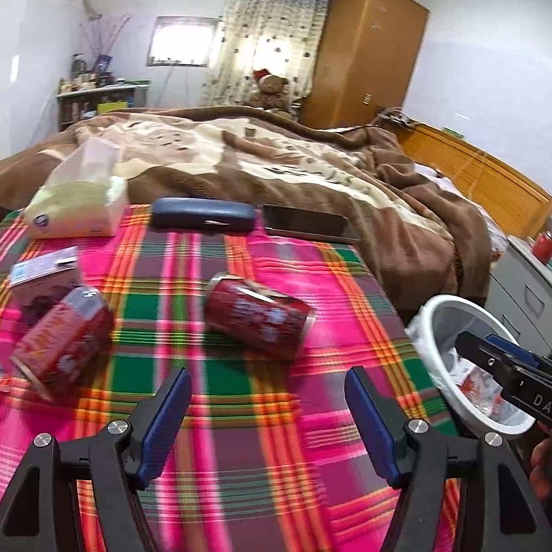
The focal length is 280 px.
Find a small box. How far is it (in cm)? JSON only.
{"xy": [44, 274], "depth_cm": 17.7}
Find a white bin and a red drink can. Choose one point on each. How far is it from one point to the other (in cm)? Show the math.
White bin: pixel (437, 306), depth: about 35.2 cm
Red drink can: pixel (258, 317), depth: about 20.9 cm
Gap in the image plane: about 25.0 cm
Depth gap = 35.2 - 20.9 = 14.3 cm
Straight-line distance = sqrt(gap in the image plane^2 + depth gap^2) = sqrt(25.0^2 + 14.3^2) = 28.8 cm
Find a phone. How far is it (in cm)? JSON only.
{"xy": [305, 226], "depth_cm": 40.8}
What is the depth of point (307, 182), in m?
0.67
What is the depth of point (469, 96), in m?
1.03
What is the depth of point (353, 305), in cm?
31.0
